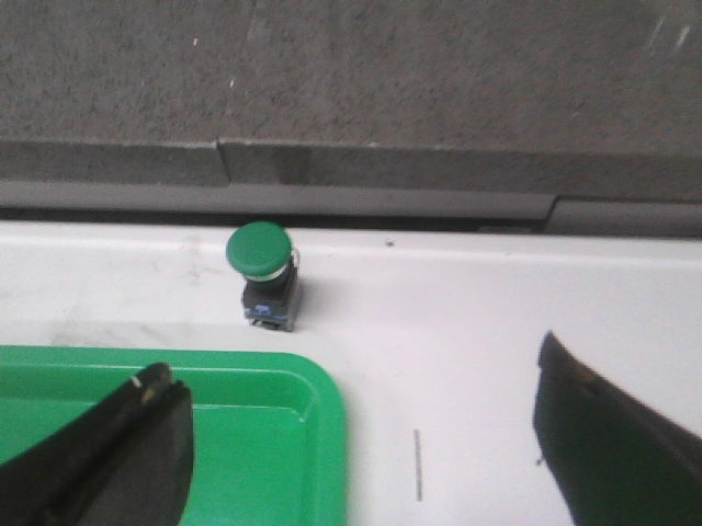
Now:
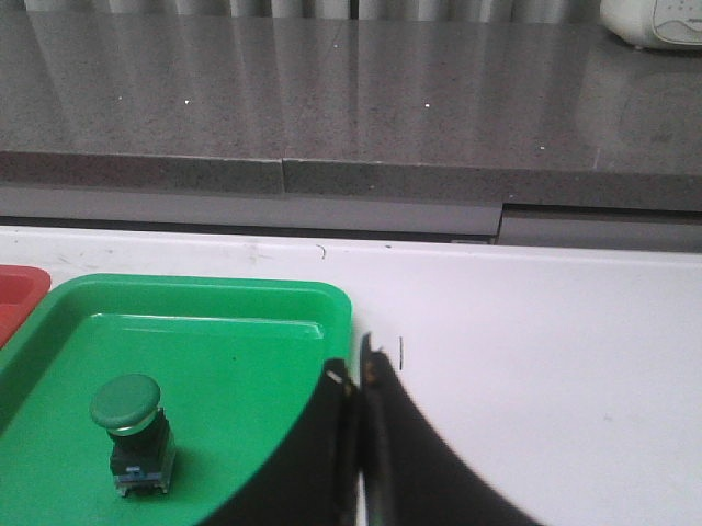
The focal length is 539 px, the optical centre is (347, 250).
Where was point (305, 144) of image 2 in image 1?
[255, 100]
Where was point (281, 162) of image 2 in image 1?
[216, 147]
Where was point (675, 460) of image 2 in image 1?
out of view
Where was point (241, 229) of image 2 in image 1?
[177, 217]
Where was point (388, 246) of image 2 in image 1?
[390, 243]
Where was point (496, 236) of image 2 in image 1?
[545, 220]
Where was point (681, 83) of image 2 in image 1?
out of view
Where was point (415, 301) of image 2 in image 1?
[428, 358]
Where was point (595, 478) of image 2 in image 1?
out of view
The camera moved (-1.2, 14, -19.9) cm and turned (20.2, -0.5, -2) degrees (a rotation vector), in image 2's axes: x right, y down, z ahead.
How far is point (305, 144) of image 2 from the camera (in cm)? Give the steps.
In image 1: (255, 100)
Lens distortion: small
Without the rotation = (255, 100) rotated by (-20.2, 0.5, 2) degrees = (265, 291)
Disparity in y = 291 − 144 = 147 px
Pixels from centre = 291 − 250 = 41 px
Depth = (focal length × move down − pixels from centre × move ahead) / disparity = (539 × 14 − 41 × (-19.9)) / 147 = (7546 − (-815.9)) / 147 = 8361.9 / 147 = 56.9 cm
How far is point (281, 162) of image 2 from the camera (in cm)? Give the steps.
In image 1: (216, 147)
Lens distortion: small
Without the rotation = (216, 147) rotated by (-20.2, 0.5, 2) degrees = (222, 335)
Disparity in y = 335 − 162 = 173 px
Pixels from centre = 335 − 250 = 85 px
Depth = (focal length × move down − pixels from centre × move ahead) / disparity = (539 × 14 − 85 × (-19.9)) / 173 = (7546 − (-1691.5)) / 173 = 9237.5 / 173 = 53.4 cm
